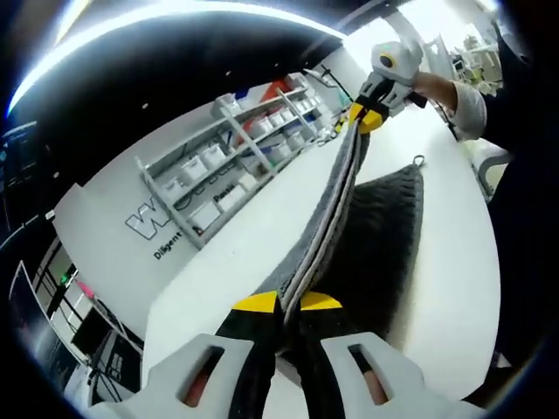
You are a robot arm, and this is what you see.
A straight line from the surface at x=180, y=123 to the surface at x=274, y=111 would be 2065 mm long.
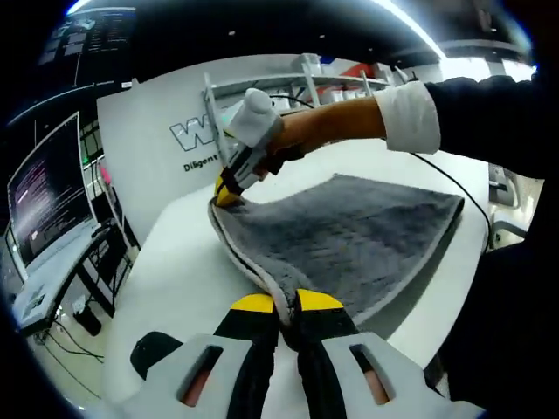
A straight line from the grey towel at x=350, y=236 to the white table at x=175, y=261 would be 309 mm long.
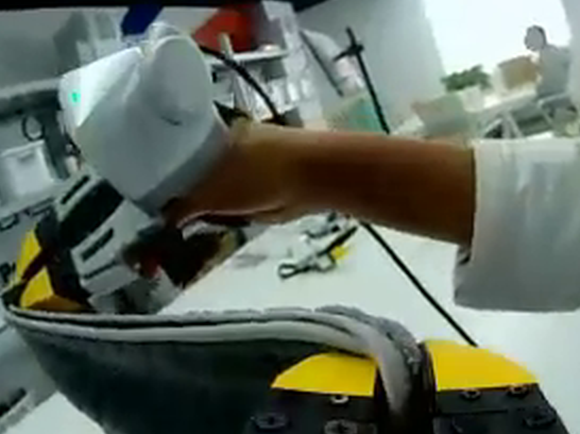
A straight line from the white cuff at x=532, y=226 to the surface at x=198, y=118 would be 167 mm long.
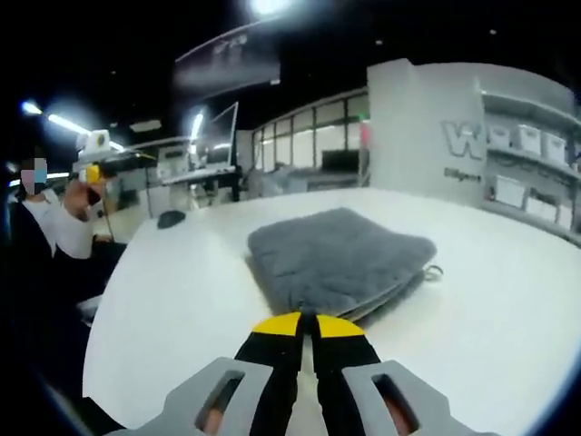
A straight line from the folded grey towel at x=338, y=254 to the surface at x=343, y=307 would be 70 mm long.
